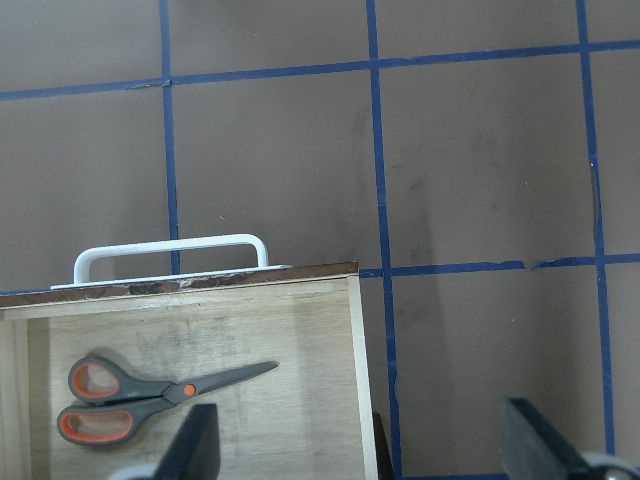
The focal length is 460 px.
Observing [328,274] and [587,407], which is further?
[587,407]

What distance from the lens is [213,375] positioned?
411 millimetres

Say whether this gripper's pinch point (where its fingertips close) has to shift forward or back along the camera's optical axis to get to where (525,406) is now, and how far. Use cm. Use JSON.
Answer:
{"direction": "back", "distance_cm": 2.2}

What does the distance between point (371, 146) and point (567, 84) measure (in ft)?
0.759

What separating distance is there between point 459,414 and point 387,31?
0.444m

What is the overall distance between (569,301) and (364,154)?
28.4 cm

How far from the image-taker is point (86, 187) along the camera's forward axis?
54.3 centimetres

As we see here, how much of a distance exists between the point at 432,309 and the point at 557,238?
0.161 meters

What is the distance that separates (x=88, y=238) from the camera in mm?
543

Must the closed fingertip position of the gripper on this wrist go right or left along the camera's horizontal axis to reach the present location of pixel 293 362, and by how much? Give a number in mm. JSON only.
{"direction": "left", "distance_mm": 40}

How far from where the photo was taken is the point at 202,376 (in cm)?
41.2

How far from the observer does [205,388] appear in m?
0.408

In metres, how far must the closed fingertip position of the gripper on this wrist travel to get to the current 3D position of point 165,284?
0.258

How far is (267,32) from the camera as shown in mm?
536

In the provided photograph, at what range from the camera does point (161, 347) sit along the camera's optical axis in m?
0.419

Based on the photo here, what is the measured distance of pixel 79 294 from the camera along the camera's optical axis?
362 mm

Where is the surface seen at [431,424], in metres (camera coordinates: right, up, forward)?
(0.119, -0.212, 0.523)

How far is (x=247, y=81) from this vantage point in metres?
0.536

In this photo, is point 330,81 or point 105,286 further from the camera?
point 330,81

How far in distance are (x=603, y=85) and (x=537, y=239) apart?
0.189m

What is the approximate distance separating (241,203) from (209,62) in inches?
6.65

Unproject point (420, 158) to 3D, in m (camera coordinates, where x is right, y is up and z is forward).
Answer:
(0.108, 0.090, 0.527)

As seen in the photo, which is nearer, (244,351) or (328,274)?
(328,274)

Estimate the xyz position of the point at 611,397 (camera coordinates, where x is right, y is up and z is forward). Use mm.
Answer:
(320, -180, 515)

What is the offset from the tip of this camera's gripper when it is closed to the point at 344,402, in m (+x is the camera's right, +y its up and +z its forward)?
(0.005, -0.085, 0.245)

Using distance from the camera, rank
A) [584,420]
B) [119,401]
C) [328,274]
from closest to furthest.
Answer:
[328,274]
[119,401]
[584,420]

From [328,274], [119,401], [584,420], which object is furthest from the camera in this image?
[584,420]
